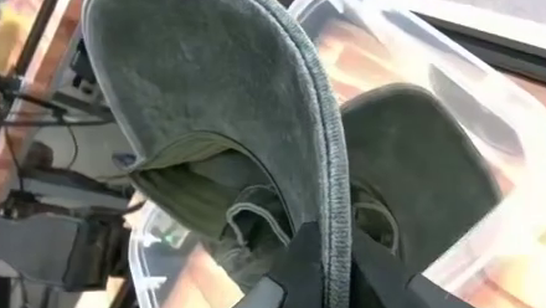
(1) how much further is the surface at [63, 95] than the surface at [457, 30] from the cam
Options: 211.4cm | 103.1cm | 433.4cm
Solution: 103.1cm
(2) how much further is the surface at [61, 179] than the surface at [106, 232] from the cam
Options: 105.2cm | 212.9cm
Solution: 105.2cm
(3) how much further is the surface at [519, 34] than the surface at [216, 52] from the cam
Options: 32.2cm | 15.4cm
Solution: 15.4cm
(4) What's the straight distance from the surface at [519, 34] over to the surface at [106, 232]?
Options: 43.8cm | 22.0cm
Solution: 43.8cm
